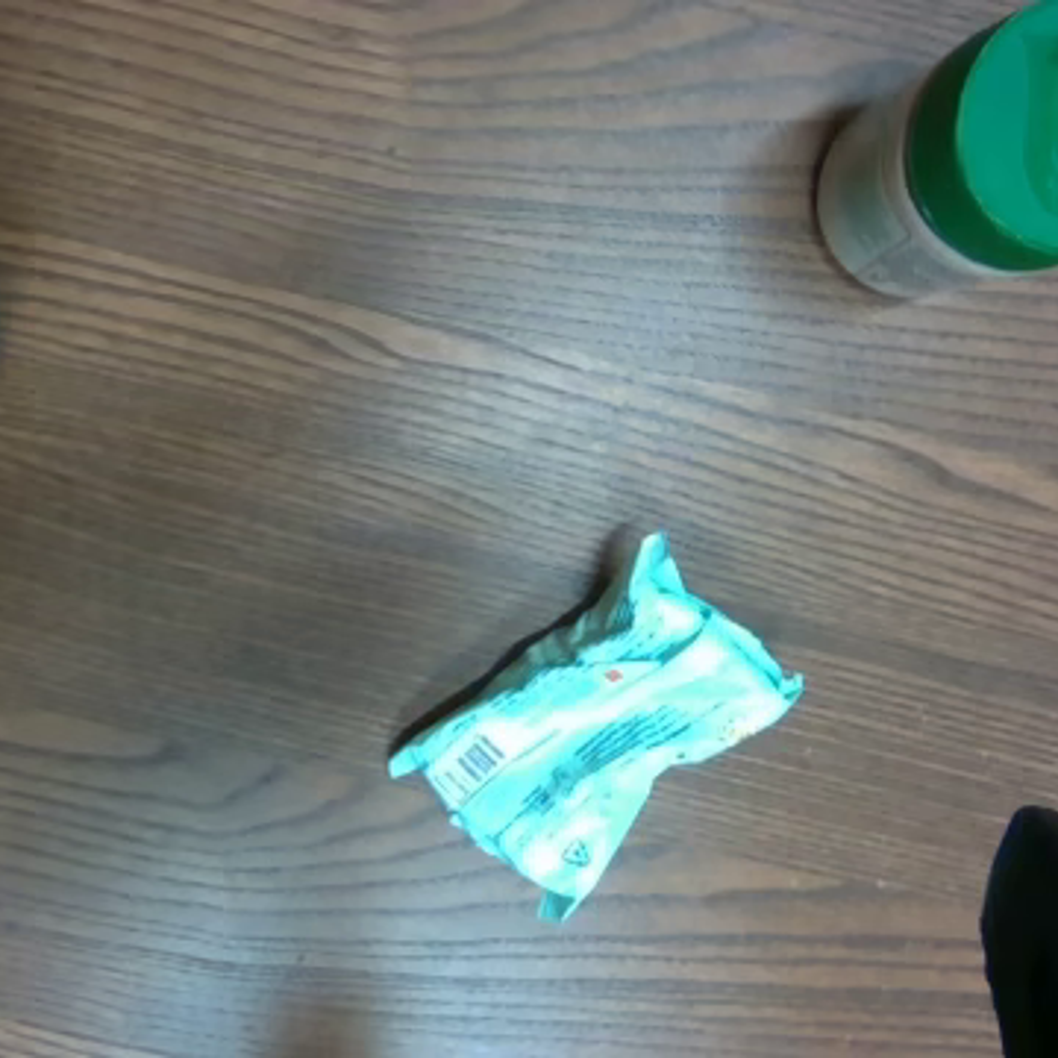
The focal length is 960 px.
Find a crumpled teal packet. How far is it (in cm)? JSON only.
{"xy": [601, 733], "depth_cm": 31.7}
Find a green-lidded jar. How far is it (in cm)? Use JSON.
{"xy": [1033, 148], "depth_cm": 23.8}
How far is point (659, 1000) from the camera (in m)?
0.356
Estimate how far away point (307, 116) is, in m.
0.316
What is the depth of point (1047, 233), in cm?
24.1
